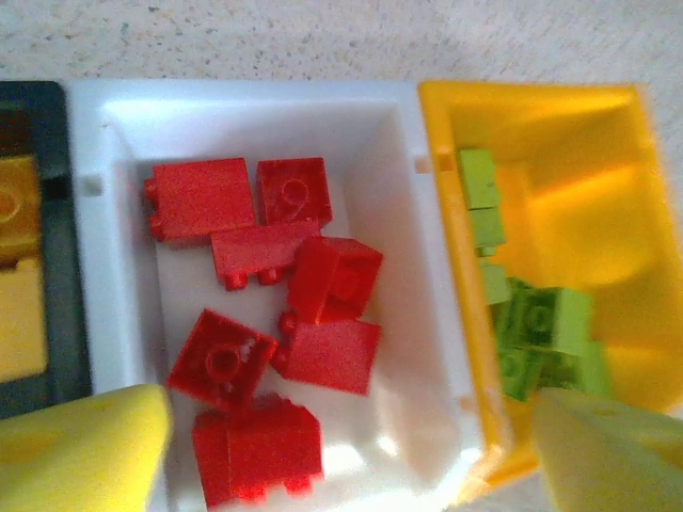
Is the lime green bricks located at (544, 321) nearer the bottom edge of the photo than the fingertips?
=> No.
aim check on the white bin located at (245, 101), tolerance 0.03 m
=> No.
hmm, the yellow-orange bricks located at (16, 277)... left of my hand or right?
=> Left.
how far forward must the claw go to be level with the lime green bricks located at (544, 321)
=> 10.4 cm.
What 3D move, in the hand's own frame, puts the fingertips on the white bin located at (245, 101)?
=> Left by 3.6 cm, up by 5.5 cm, forward by 8.3 cm.
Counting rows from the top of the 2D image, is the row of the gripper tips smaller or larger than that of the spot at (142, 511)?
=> Smaller.
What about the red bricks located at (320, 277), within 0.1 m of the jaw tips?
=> Yes.
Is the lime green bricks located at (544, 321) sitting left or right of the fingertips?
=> Right.
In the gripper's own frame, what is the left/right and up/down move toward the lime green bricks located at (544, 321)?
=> Right by 9.9 cm, down by 5.1 cm.
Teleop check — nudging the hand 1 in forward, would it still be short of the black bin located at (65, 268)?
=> Yes.
